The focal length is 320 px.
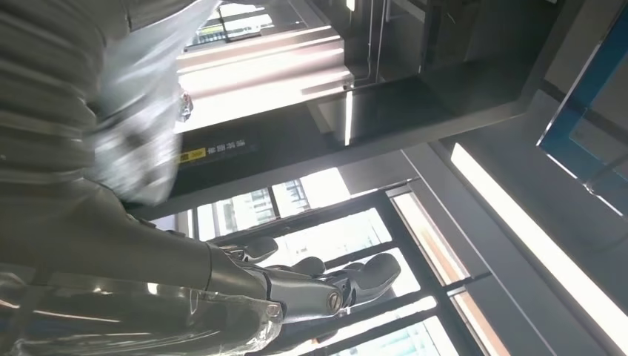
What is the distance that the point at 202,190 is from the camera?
453mm

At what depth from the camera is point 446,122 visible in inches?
19.88

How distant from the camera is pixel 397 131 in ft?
1.633

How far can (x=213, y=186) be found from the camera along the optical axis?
45.6 cm
